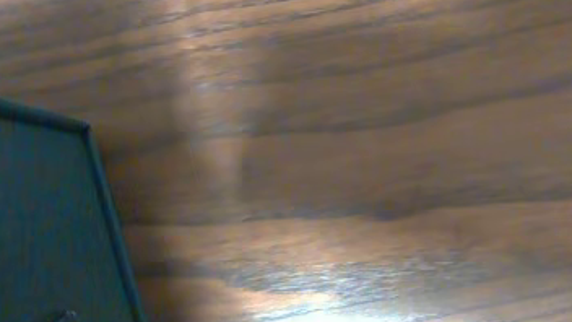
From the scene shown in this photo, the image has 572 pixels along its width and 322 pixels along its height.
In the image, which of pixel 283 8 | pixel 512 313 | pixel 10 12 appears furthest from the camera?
pixel 10 12

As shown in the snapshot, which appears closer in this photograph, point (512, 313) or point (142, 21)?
point (512, 313)

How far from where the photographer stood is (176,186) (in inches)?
6.34

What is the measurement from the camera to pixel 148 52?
166 millimetres

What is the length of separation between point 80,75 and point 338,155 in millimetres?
85

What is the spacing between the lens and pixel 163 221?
161 mm

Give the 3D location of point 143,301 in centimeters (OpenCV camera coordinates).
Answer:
(-4.1, 4.1, 16.0)

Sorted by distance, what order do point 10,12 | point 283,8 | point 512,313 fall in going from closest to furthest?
point 512,313
point 283,8
point 10,12

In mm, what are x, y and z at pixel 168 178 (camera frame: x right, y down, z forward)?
(-34, 5, 162)

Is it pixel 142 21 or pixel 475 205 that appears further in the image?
pixel 142 21

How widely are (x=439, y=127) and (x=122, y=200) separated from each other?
9.6 cm

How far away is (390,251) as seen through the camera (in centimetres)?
14.6

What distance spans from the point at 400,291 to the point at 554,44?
0.266 feet

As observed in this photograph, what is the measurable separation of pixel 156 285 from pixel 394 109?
8.6 centimetres

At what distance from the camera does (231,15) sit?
16.1 cm

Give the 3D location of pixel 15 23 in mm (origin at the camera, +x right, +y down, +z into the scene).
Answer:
(-86, -44, 177)

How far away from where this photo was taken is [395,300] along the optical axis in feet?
0.473

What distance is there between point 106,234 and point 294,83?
6.9 centimetres

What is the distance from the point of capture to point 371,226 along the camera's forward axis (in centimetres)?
14.7

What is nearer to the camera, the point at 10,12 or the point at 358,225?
the point at 358,225

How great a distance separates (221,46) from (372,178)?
2.37 inches

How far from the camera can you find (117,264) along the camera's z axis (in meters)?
0.156

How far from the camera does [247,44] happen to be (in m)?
0.160
